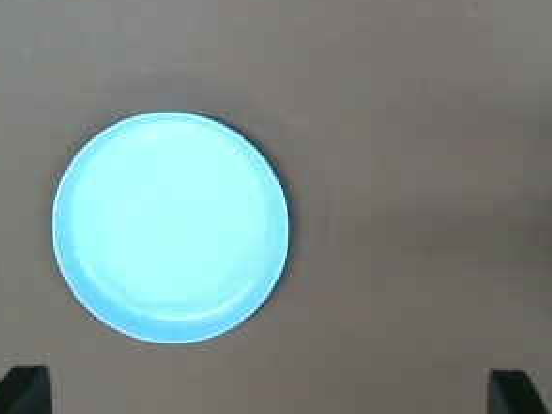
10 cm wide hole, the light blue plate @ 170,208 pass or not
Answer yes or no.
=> No.
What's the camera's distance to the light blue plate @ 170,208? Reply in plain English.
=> The light blue plate @ 170,208 has a depth from the camera of 0.59 m.
